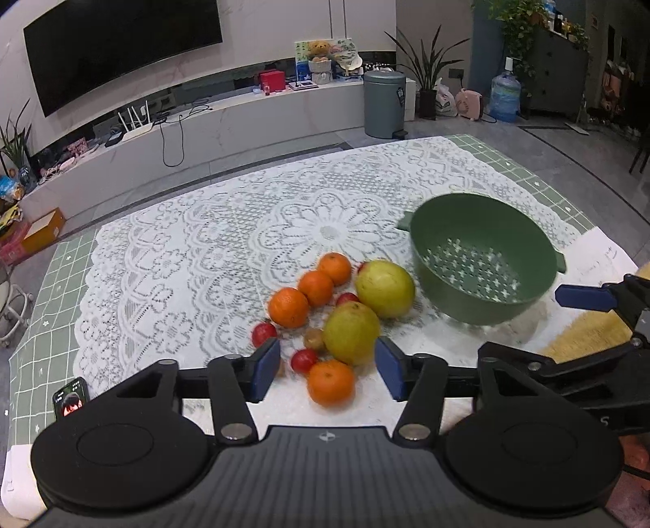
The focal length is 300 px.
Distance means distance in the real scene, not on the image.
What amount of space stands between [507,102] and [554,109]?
3.003 ft

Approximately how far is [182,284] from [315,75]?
1.774 m

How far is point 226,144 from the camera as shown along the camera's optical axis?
1621 millimetres

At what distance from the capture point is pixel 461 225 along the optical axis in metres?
0.419

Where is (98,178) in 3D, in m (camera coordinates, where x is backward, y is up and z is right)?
(-1.394, 0.562, -1.379)

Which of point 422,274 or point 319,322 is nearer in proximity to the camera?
point 422,274

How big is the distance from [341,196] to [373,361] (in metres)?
0.328

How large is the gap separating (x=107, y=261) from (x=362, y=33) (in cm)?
207.3

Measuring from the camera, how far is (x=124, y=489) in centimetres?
3.5

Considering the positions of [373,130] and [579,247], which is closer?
[579,247]

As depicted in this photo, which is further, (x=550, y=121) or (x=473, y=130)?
(x=550, y=121)

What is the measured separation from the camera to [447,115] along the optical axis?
201.1cm

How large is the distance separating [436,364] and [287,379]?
0.247m

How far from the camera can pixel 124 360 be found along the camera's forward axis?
33.2cm

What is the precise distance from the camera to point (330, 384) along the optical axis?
27.2cm

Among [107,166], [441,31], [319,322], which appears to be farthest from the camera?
[441,31]

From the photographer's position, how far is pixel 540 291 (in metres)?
0.298

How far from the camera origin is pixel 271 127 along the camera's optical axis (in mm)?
1658

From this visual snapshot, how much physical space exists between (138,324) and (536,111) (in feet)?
11.074

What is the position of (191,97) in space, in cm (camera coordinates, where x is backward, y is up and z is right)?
(-157.9, 111.8, -86.4)

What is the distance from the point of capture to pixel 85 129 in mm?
1363

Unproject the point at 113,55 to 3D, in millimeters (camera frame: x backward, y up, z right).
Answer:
(-1060, 1233, -1214)

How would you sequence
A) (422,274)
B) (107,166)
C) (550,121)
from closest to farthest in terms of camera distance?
(422,274)
(107,166)
(550,121)
